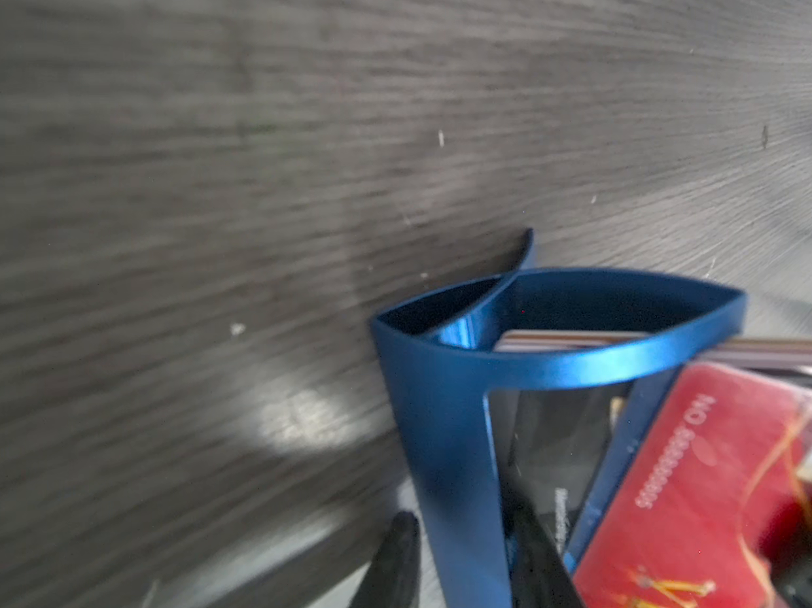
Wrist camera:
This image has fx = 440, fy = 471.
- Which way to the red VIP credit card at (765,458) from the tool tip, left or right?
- Right.
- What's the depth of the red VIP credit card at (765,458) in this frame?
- It's roughly 67 mm from the lens.
